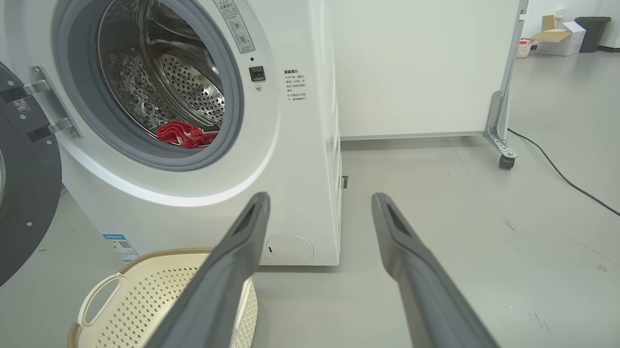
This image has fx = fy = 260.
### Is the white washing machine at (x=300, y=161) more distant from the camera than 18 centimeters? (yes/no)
Yes.

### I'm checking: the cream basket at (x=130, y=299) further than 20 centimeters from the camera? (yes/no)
Yes.

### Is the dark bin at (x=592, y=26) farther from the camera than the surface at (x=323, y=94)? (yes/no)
Yes.

